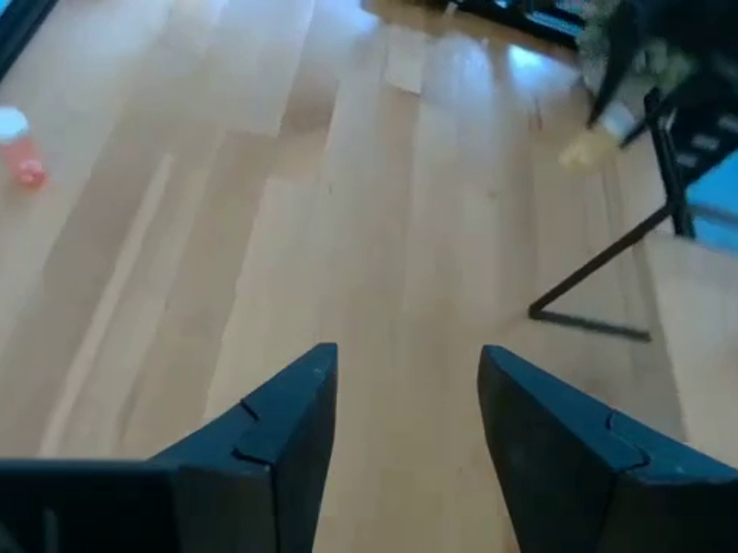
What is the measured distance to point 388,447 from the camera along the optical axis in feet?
1.290

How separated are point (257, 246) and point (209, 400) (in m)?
0.137

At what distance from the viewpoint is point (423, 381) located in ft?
1.401

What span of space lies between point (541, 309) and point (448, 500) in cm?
19.9

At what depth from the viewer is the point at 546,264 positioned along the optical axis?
509 millimetres

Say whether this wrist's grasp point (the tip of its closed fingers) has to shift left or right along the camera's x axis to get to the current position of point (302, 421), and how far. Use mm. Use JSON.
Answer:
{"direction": "left", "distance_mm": 19}

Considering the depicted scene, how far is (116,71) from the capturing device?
482 millimetres

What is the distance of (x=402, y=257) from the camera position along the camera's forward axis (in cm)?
46.7

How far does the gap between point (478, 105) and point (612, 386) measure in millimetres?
350

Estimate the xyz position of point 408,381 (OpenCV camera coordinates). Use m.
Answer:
(0.033, 0.090, 0.424)

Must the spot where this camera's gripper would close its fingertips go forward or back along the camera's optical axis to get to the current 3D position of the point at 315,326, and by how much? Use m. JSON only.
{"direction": "forward", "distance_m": 0.316}

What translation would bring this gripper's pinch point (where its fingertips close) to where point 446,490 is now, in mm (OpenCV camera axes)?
(51, 148, 278)

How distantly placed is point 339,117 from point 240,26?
0.533 ft

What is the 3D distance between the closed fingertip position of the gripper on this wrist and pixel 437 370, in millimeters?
334

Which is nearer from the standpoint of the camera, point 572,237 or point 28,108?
point 28,108

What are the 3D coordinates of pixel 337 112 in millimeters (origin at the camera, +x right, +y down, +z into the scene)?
(-34, -175, 534)

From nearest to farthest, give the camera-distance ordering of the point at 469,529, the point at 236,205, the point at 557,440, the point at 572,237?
the point at 557,440 < the point at 469,529 < the point at 236,205 < the point at 572,237

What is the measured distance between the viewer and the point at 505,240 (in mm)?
508

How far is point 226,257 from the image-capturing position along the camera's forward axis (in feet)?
1.410

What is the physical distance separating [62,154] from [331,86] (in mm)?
275

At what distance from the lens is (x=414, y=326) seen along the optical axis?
0.444m

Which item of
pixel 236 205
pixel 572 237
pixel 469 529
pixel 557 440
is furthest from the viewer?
pixel 572 237

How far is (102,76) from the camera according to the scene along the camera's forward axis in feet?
1.556

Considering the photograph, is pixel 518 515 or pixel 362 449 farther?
pixel 362 449

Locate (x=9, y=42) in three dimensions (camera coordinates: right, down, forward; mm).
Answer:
(-331, -216, 455)

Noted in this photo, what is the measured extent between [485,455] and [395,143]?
12.66 inches

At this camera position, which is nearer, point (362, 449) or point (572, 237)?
point (362, 449)
